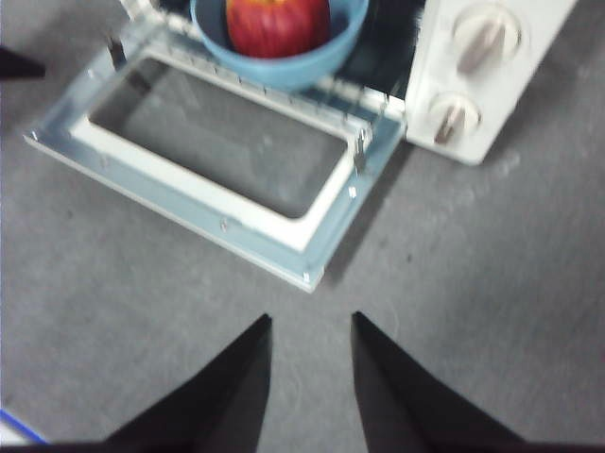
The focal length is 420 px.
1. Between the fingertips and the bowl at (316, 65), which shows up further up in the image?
The bowl at (316, 65).
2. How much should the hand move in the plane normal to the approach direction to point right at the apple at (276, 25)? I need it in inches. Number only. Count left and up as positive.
[0.9, 3.7]
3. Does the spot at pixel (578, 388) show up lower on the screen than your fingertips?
Yes.
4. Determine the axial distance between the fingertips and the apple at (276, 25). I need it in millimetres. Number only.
198
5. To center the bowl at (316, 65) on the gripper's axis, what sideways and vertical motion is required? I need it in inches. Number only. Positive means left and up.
[-0.1, 2.7]
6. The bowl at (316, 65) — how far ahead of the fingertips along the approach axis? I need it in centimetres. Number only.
19.5
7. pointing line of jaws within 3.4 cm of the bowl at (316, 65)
No.
